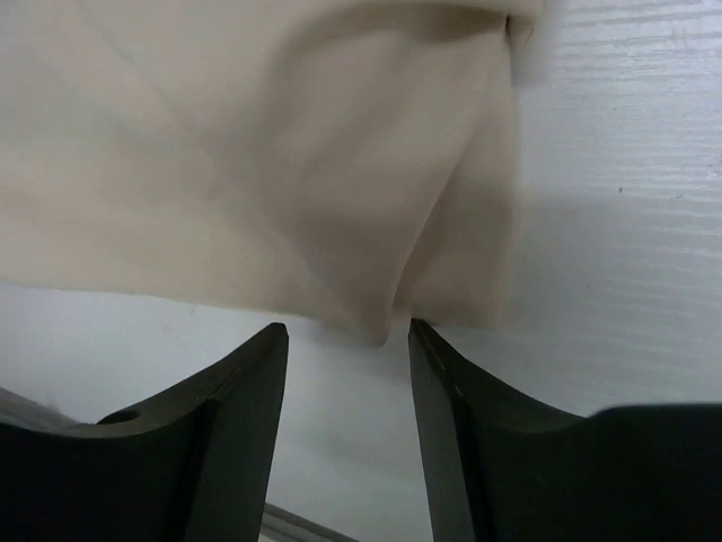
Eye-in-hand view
Q1. How far does the camera sit from the spot at (529, 163)? Use inches. Leave out the unit.
A1. 5.0

Q2. Please estimate how far the trousers near (282, 169) lies from the spot at (674, 446). Use inches. Leave out the unit.
A2. 5.8

Q3. When you look at this picture and think about how far things are from the camera, which would you say is nearer, the spot at (674, 446) or the trousers near (282, 169)?
A3. spot at (674, 446)

Q4. depth of the spot at (164, 73) relative to the spot at (648, 189), how much more
Use inches. Leave out the unit.
A4. 2.3

Q5. How far is the spot at (158, 422) from where the picture was taken? Use inches. Leave out the unit.
A5. 2.7

Q6. Tell me the distance from the viewpoint to the spot at (302, 189). Use inches. Leave out the unit.
A6. 6.2

Q7. Taking 4 in as the threshold, is the spot at (371, 255) beyond it from the camera? Answer yes or no.
A7. Yes.

